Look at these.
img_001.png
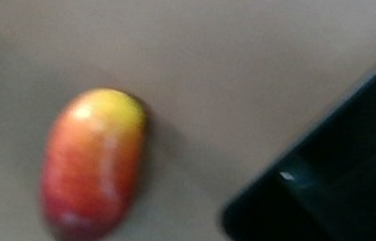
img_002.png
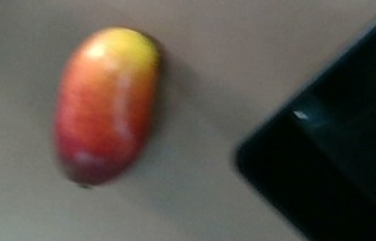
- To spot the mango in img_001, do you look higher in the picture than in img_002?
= no
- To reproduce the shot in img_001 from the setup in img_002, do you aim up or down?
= up
